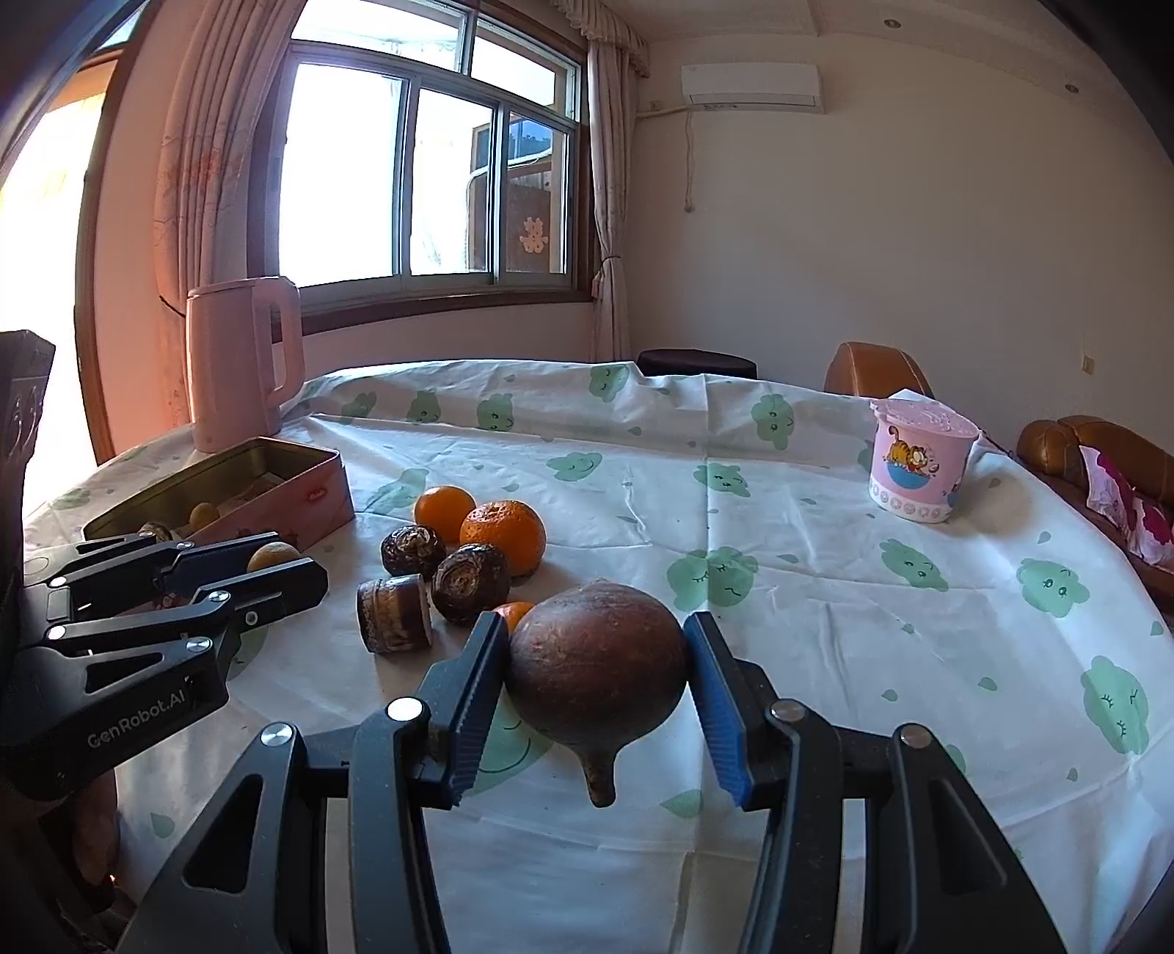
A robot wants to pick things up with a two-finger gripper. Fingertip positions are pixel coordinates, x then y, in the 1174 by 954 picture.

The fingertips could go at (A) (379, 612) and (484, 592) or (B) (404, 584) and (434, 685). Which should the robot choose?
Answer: B

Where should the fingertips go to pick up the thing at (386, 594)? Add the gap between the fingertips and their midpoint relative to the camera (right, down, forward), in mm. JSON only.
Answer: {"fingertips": [[346, 639], [456, 622]], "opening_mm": 53, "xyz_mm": [-86, 56, 184]}

